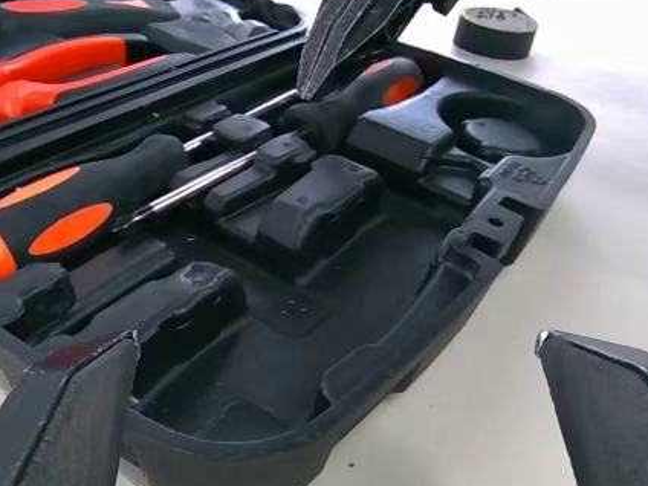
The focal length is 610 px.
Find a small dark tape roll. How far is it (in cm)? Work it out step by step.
Position in the image: (494, 31)
Opposite edges: (457, 22), (533, 39)
Size in the image = sqrt((533 - 457)**2 + (39 - 22)**2) = 78 px
Real size ~ 5.0 cm
Distance from the camera = focal length * real size / size in the image = 610 * 5.0 / 78 = 39.1 cm
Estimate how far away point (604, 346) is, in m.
0.090
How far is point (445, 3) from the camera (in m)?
0.247
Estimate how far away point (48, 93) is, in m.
0.221
